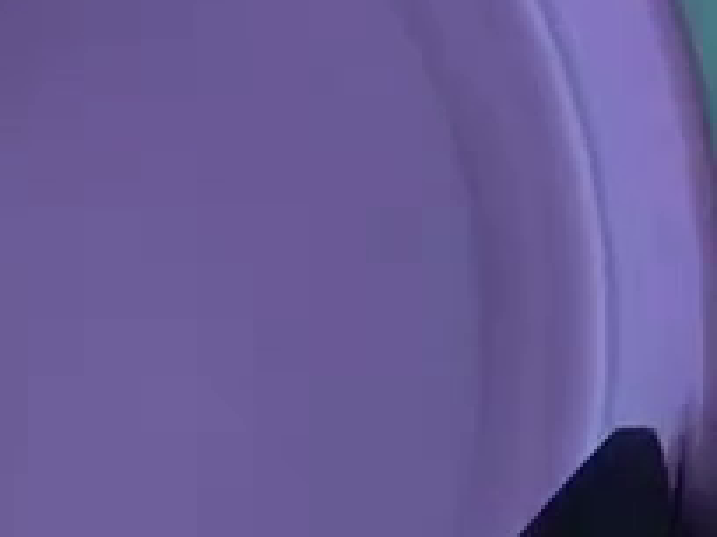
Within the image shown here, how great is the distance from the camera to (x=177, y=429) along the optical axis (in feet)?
0.514

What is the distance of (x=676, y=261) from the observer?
92mm

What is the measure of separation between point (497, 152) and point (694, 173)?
3.4cm

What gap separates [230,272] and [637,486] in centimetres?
7.2

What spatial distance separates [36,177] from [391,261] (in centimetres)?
5.5

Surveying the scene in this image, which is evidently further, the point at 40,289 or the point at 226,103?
the point at 40,289

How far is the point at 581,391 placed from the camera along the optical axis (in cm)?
11.6

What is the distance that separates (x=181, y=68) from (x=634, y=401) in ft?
0.233

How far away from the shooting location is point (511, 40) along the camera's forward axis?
11.3cm

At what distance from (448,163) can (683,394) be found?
1.68 inches

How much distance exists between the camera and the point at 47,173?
160 millimetres

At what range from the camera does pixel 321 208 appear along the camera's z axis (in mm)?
137

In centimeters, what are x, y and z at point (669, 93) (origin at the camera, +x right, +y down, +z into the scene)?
(2.5, -1.4, 8.8)

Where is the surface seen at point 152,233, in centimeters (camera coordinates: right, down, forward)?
(-2.5, -0.4, 15.3)

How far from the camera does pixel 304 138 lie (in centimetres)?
13.6

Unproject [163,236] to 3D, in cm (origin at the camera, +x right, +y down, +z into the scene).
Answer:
(-2.4, -0.4, 15.2)

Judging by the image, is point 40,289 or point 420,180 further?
point 40,289

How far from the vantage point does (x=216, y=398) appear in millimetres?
152

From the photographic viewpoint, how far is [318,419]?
5.66 inches

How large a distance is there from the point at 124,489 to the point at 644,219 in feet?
0.305
